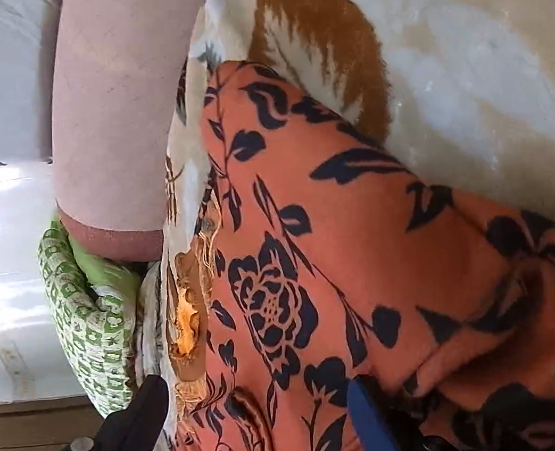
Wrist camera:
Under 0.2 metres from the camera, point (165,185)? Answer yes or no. No.
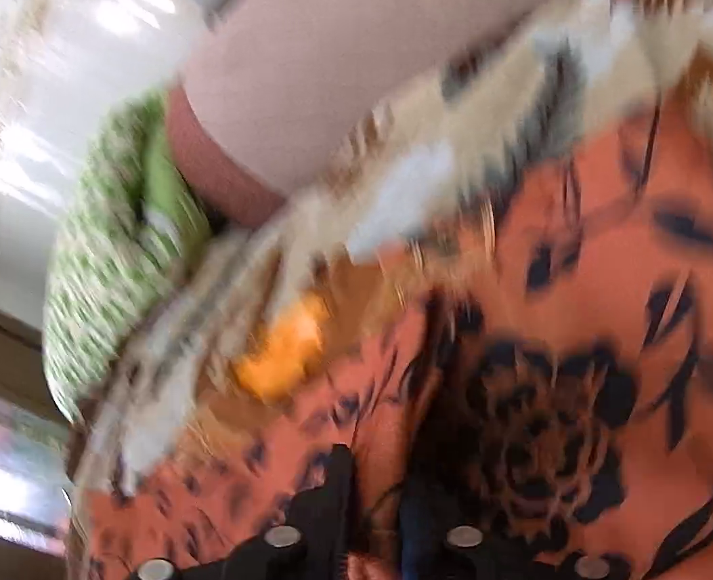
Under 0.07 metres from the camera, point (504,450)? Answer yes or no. No.
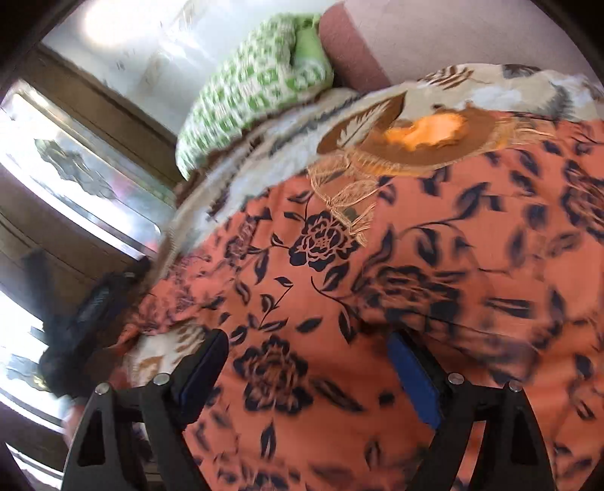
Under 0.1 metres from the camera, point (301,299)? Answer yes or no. No.
